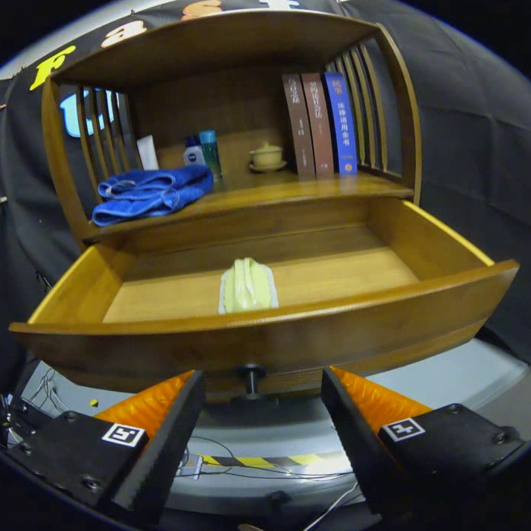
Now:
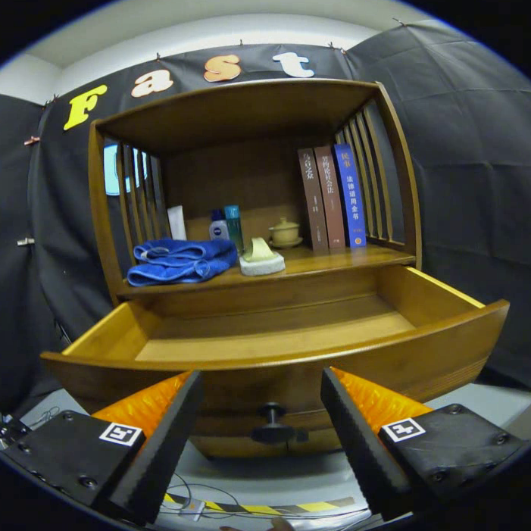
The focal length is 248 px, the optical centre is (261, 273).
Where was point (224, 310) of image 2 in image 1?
[201, 243]
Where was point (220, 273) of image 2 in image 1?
[193, 201]
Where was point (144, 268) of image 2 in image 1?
[109, 205]
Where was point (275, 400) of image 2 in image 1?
[255, 360]
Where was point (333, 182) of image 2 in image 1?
[322, 107]
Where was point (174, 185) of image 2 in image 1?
[144, 117]
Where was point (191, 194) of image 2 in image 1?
[162, 123]
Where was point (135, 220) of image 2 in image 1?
[99, 158]
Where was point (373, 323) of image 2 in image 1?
[363, 258]
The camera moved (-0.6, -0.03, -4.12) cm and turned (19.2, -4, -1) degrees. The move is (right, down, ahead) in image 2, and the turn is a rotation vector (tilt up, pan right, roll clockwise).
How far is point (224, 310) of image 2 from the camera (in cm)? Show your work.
Same point in image 1: (201, 243)
Lens distortion: too large to triangulate
Depth ≈ 50.5 cm
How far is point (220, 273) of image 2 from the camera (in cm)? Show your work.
Same point in image 1: (193, 201)
Lens distortion: too large to triangulate
Depth ≈ 44.4 cm
